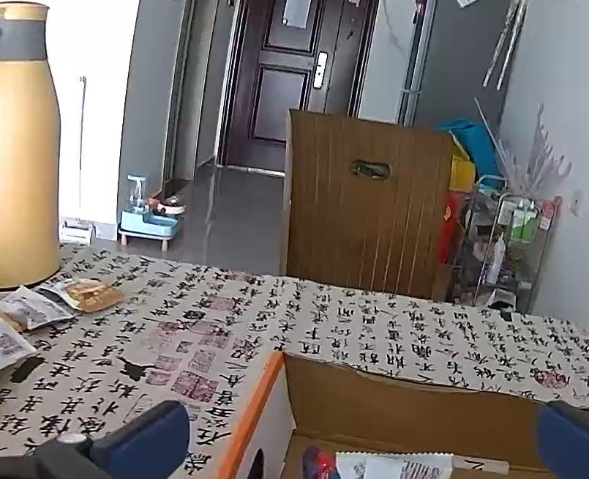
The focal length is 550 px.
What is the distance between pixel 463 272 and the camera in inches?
85.48

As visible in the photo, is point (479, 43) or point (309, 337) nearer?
point (309, 337)

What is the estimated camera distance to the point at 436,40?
2.84 meters

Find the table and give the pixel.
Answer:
[369, 333]

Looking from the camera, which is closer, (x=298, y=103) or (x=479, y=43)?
(x=479, y=43)

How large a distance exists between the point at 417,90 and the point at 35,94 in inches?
105.47

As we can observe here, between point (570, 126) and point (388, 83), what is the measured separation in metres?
2.73

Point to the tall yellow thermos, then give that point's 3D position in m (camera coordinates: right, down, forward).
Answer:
(4, 150), at (-0.310, -0.096, 0.518)

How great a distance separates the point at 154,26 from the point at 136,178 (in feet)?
2.74

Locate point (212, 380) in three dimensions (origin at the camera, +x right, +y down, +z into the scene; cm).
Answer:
(-7.3, 12.1, 46.1)

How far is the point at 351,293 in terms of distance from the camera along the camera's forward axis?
0.69 m

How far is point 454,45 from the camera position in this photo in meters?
2.83

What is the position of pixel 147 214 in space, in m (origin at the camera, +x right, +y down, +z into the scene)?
(-0.774, -0.137, 2.804)

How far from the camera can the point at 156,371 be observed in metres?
0.46

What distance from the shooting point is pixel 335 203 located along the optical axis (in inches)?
46.94

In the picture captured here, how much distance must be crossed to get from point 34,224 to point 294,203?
26.58 inches

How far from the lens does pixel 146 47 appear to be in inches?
108.14

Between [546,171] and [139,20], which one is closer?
[546,171]

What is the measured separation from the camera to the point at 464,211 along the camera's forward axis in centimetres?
228.0
